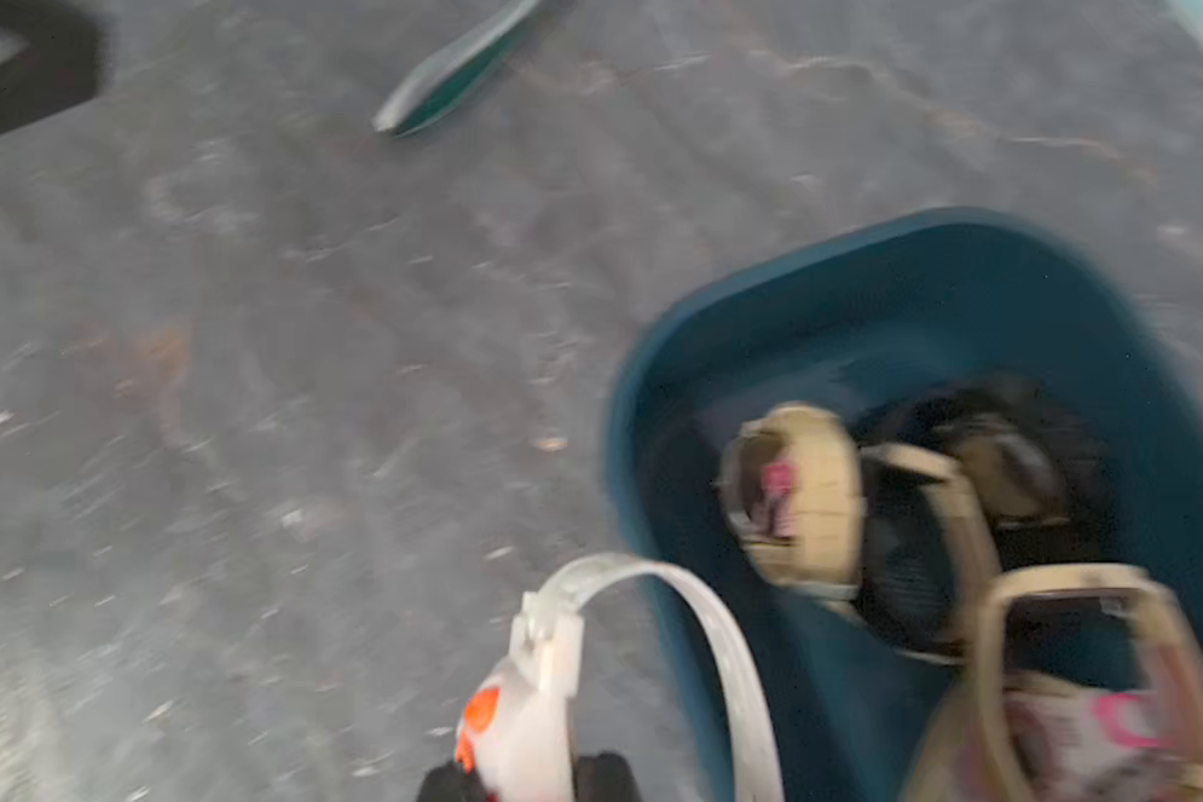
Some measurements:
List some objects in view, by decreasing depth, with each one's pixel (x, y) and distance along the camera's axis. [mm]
- beige strap loop: [950, 496], 254 mm
- beige strap loop: [814, 546], 226 mm

